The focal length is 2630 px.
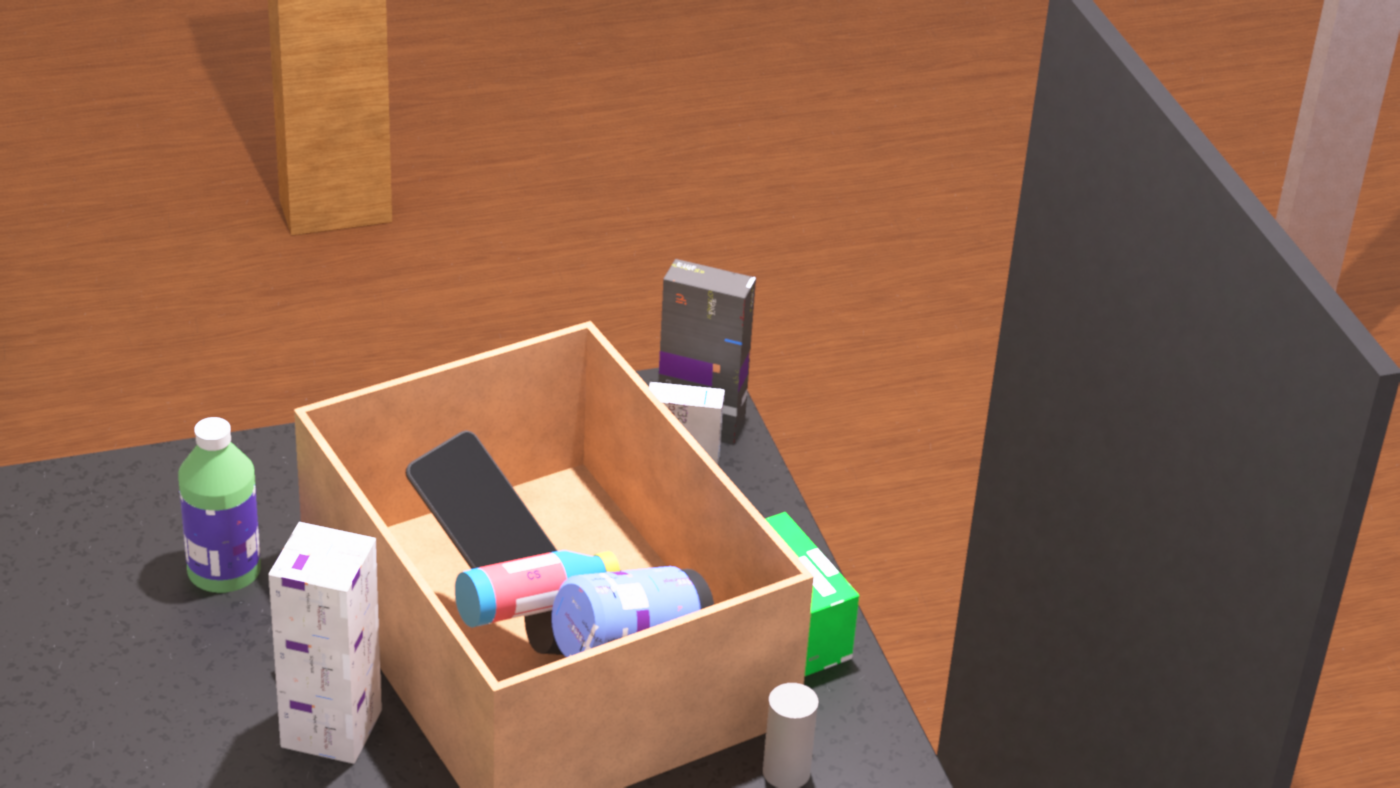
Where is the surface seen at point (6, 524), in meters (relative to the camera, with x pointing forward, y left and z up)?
(2.468, 0.650, -0.122)

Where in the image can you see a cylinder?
(790,735)

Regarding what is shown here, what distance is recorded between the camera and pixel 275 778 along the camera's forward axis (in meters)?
2.232

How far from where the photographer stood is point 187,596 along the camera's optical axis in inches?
94.61

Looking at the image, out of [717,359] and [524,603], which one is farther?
[717,359]

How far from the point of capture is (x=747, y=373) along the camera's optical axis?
2.594 m

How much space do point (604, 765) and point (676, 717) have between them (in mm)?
73

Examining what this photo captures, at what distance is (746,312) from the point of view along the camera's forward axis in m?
2.524

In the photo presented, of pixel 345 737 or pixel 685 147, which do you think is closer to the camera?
pixel 345 737

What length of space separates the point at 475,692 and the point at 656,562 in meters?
0.376

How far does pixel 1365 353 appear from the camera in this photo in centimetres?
210.8

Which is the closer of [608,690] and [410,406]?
[608,690]

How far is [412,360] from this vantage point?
3986 millimetres

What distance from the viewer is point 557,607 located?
7.250 feet

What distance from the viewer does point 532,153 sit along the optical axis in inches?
175.30

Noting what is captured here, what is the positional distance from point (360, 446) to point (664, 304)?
0.333m

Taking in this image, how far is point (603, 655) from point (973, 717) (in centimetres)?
105.6

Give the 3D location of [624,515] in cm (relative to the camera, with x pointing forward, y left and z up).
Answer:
(251.7, 7.2, -11.6)

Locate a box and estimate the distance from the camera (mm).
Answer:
[708,336], 2543 mm
